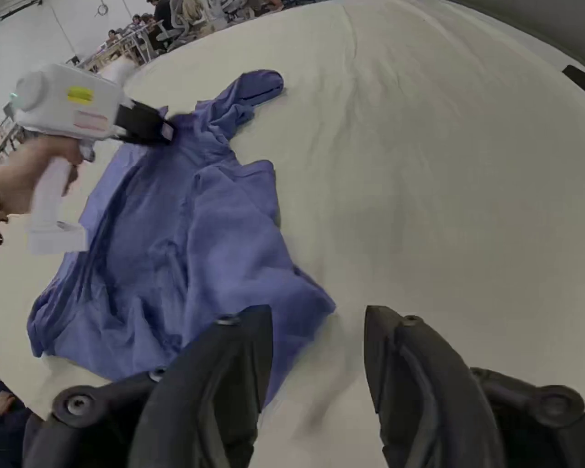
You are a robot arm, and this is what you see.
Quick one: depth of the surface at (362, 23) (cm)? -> 50.9 centimeters
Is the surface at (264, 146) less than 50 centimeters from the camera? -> yep
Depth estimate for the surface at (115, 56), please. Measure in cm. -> 355.0 centimeters
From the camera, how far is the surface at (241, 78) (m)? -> 0.341 meters
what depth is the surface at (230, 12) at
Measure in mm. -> 2667 millimeters
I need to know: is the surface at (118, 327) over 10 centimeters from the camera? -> yep
